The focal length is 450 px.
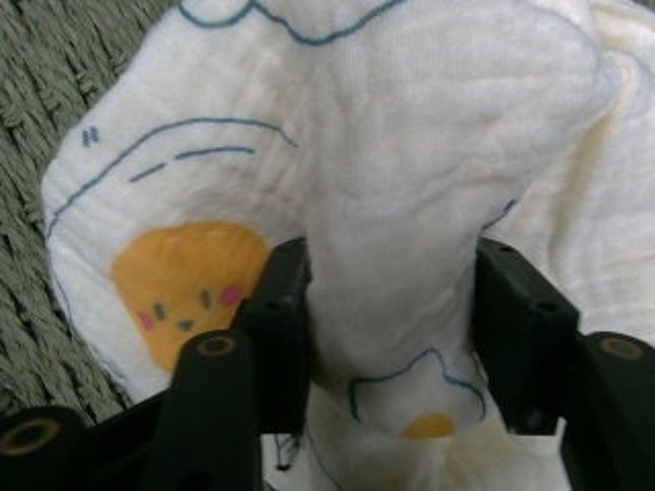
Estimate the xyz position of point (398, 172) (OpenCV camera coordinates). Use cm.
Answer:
(1.3, -1.3, 7.8)

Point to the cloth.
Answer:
(379, 123)

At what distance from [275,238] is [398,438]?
48mm

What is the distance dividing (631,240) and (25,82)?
0.492ft

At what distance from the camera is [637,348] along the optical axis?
6.4 centimetres

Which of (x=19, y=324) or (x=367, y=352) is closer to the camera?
(x=367, y=352)

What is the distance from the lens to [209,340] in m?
0.07

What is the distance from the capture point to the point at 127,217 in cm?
9.4

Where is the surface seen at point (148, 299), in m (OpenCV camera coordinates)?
(-0.037, 0.011, 0.094)

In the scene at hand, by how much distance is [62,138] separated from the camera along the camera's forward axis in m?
0.12

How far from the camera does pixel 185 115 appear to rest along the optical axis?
0.299 feet

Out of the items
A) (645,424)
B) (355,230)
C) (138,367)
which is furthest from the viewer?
(138,367)

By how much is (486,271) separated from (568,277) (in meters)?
0.02

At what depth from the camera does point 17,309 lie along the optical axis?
12.9 cm

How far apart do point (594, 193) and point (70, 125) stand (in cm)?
12.8

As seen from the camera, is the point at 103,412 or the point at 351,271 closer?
the point at 351,271

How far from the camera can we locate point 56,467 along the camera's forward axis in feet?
0.17

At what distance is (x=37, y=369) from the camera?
132mm
